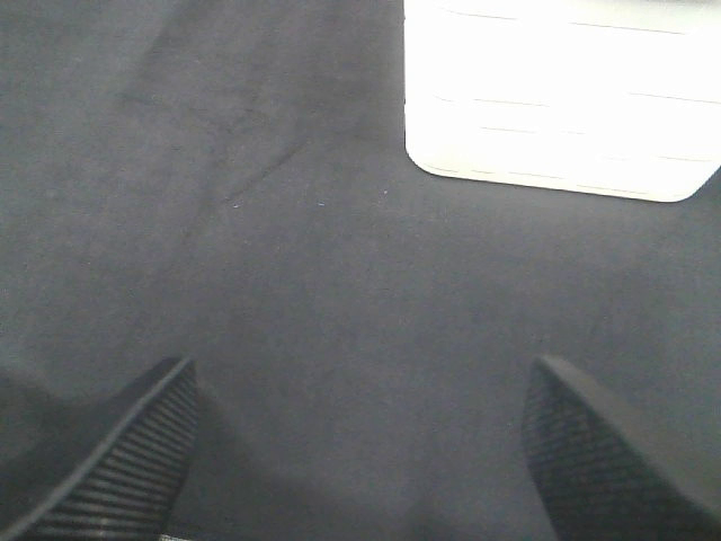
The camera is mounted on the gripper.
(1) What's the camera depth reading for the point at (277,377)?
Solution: About 34.0 cm.
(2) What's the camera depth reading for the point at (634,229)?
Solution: About 39.6 cm.
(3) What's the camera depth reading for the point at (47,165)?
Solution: About 43.3 cm.
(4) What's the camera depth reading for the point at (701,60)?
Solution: About 29.6 cm.
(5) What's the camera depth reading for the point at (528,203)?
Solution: About 41.0 cm.
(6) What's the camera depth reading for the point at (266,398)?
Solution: About 33.3 cm.
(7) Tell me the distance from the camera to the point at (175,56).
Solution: About 50.2 cm.
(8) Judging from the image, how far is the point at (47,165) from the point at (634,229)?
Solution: About 43.4 cm.
